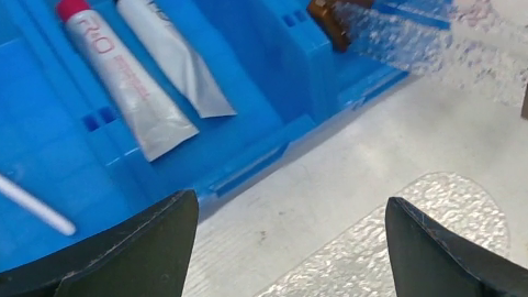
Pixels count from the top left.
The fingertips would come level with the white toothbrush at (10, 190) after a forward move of 9.7 cm.
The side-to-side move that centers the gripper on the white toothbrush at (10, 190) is 21.7 cm left.
